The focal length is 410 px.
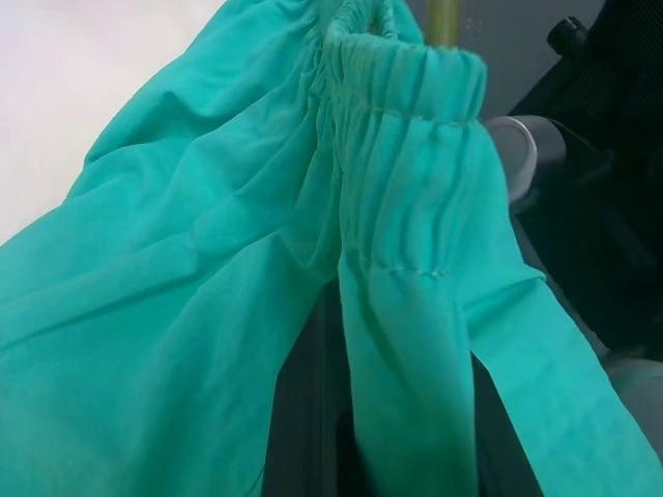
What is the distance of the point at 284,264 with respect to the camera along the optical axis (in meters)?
0.102

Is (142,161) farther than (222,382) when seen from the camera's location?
Yes

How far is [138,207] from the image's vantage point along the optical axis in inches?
5.25

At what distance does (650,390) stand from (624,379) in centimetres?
1.8

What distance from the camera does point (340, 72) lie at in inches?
2.81

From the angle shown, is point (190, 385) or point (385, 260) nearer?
point (385, 260)

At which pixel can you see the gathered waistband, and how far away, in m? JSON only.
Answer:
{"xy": [409, 155], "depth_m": 0.061}

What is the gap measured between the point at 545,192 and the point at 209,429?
1.252 feet

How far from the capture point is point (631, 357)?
32.9 cm

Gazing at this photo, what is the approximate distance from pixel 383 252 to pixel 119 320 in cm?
8.2

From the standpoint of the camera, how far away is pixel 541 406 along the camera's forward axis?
9.5 centimetres

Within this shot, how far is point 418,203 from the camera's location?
6.1cm

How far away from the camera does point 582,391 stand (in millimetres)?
98

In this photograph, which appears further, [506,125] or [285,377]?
[506,125]

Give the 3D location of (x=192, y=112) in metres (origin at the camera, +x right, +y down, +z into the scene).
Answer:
(-0.052, -0.052, 0.152)

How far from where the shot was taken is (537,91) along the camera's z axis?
55.9 cm

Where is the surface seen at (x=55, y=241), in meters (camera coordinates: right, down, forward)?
(-0.085, -0.003, 0.124)

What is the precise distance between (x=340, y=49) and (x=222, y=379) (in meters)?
0.073
